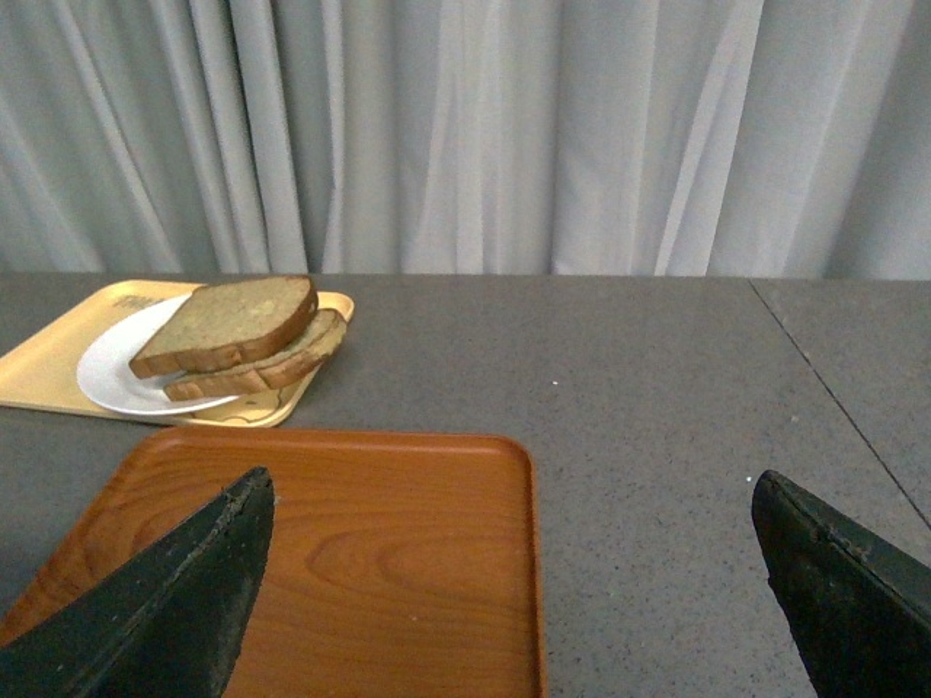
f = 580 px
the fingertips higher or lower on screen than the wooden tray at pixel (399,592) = higher
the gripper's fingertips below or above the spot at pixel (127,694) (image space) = above
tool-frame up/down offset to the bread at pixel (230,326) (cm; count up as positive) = -14.3
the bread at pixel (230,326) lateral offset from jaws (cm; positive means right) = -19.9
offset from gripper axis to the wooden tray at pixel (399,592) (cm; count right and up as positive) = (-4.8, -22.5)
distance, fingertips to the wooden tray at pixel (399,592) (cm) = 27.6
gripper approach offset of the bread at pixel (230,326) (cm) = 33.9
